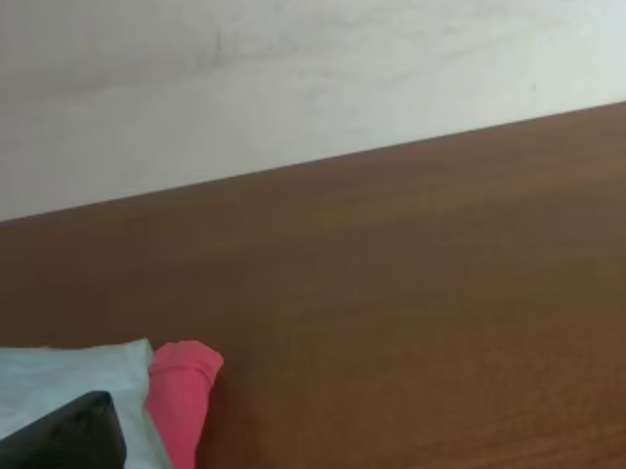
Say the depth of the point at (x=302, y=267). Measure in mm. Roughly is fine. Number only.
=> 471
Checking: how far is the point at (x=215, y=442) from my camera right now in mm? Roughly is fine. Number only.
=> 346
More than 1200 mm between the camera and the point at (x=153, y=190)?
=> No.
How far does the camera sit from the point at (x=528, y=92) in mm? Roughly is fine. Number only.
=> 580
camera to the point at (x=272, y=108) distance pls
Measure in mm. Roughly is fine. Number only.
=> 615
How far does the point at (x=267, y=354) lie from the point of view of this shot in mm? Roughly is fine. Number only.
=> 397
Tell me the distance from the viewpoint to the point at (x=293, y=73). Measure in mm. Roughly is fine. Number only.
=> 595
